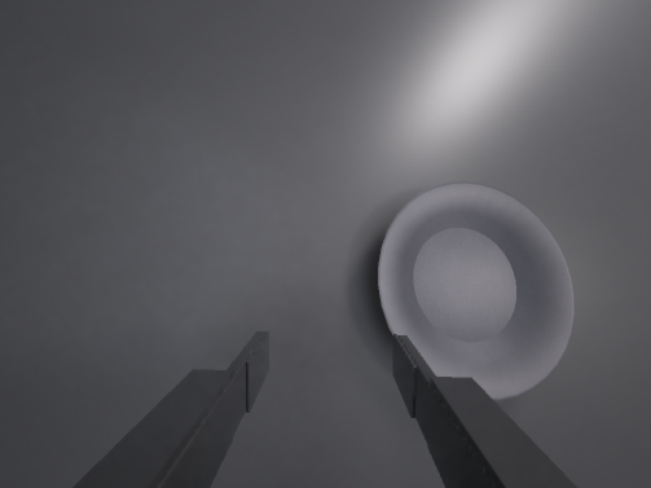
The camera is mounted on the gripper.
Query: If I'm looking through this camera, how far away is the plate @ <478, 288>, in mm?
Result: That's 230 mm.
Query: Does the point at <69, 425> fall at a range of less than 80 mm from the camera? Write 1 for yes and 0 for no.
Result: 0
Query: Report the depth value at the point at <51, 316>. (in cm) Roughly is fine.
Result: 18 cm or so.
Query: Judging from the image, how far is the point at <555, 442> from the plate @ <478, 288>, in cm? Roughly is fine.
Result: About 15 cm apart.
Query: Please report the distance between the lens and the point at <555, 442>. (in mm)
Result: Close to 216 mm.
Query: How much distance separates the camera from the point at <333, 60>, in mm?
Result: Roughly 263 mm.
